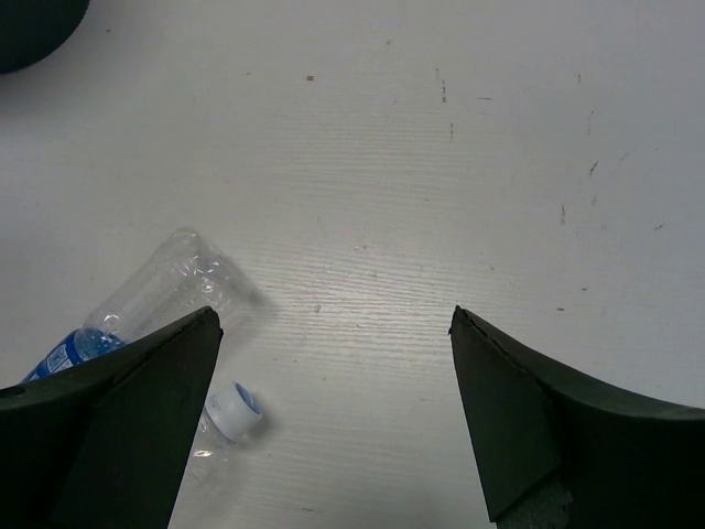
Query: Report the depth value at the labelled bottle @ 154,292. Measure in cm.
Result: 32.2 cm
Query: Which one's further back, the white cap @ 234,411 or the spot at 578,54?
Result: The spot at 578,54
Query: Looking at this photo, is the spot at 183,135 farther from the camera than the spot at 229,506?
Result: Yes
Query: How much greater is the camera distance to the spot at 581,174 than to the spot at 497,392? Measure in cm.
Result: 20.9 cm
Query: How distant is the labelled bottle @ 154,292 from the white cap @ 234,411? Measure in cm.
Result: 12.3 cm
Query: how far away is the spot at 61,68 from the camera in this shot
Measure in cm.
Result: 39.5 cm
